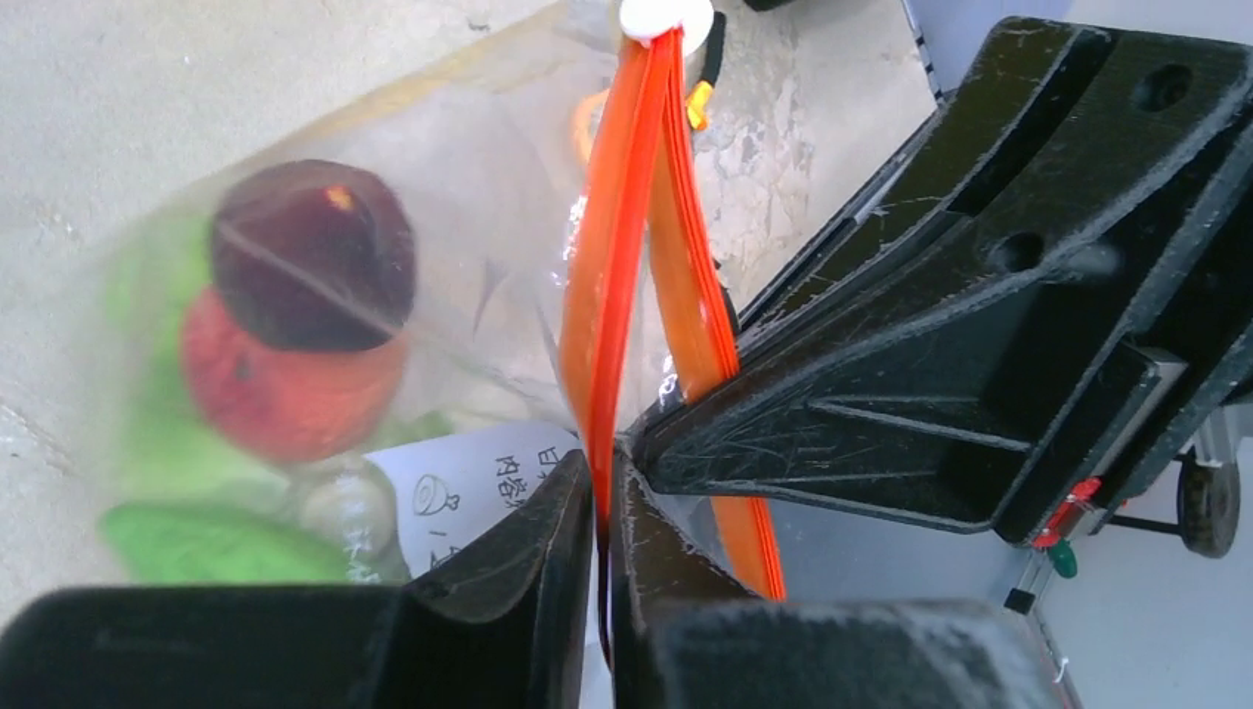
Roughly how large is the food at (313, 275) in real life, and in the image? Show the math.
Real size ≈ 9.5 cm
Opposite edges: (313, 160), (313, 350)
Size in the image = 350 - 160 = 190 px
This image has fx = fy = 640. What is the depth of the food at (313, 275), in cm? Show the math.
Depth = focal length * real size / size in the image = 640 * 9.5 / 190 = 32.0 cm
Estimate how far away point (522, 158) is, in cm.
37.9
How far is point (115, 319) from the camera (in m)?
0.273
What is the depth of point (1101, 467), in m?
0.133
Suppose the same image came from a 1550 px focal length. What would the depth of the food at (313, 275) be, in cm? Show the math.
Depth = focal length * real size / size in the image = 1550 * 9.5 / 190 = 77.5 cm
